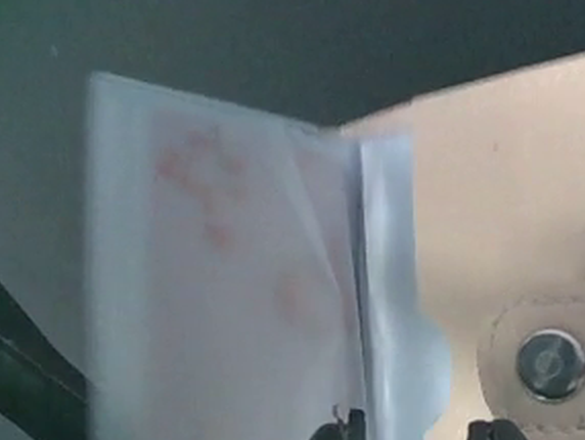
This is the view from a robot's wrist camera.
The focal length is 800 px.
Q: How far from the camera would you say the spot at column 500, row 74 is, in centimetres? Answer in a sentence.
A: The spot at column 500, row 74 is at a depth of 14.9 centimetres.
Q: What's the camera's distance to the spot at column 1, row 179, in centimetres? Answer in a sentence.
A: The spot at column 1, row 179 lies at roughly 29.9 centimetres from the camera.
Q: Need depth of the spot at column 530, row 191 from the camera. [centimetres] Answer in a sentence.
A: The camera sees the spot at column 530, row 191 at a depth of 13.6 centimetres.
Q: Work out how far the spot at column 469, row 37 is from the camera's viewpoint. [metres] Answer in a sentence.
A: Seen from the camera, the spot at column 469, row 37 lies at a depth of 0.156 metres.
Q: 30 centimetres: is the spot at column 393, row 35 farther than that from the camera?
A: No.
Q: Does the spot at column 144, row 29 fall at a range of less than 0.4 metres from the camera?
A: Yes.
